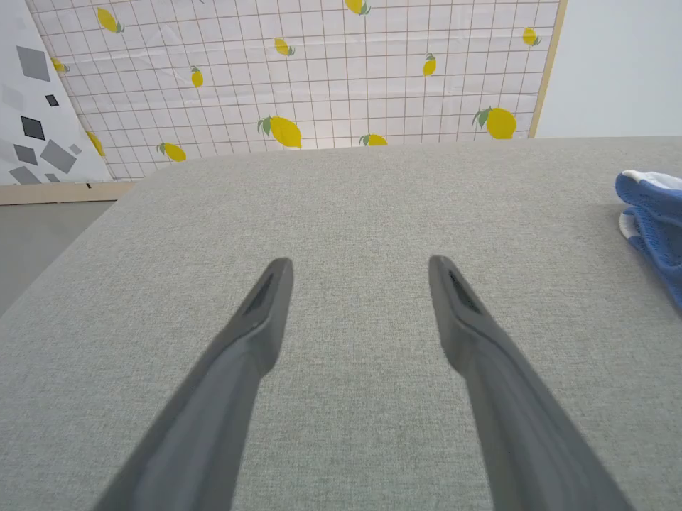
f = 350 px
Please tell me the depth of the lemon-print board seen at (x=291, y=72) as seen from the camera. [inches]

Estimated at 33.0 in.

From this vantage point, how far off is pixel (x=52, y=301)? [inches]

Somewhere near 11.3 in.

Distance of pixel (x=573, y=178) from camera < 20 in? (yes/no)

Yes

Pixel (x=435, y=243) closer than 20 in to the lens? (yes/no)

Yes

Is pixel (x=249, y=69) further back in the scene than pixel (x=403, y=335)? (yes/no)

Yes

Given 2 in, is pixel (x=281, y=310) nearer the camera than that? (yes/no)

No

